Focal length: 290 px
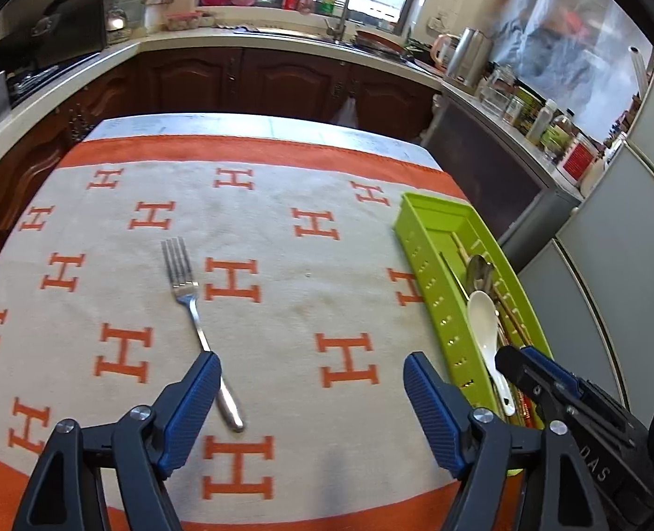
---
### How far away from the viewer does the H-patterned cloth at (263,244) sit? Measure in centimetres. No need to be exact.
27 centimeters

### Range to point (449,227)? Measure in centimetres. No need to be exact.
36 centimeters

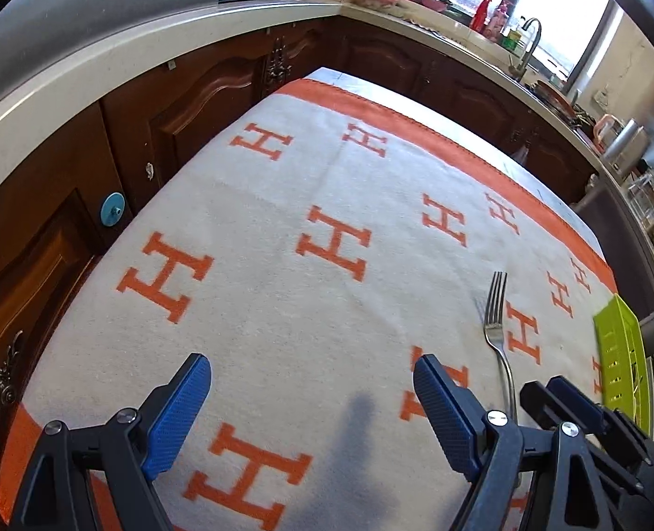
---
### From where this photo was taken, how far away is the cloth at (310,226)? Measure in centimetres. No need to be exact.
19 centimeters

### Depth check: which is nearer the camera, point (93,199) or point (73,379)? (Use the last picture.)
point (73,379)

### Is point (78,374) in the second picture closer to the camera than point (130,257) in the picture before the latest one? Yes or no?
yes

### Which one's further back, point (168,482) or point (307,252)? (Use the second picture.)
point (307,252)

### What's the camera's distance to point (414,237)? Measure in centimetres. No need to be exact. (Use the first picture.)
29 centimeters

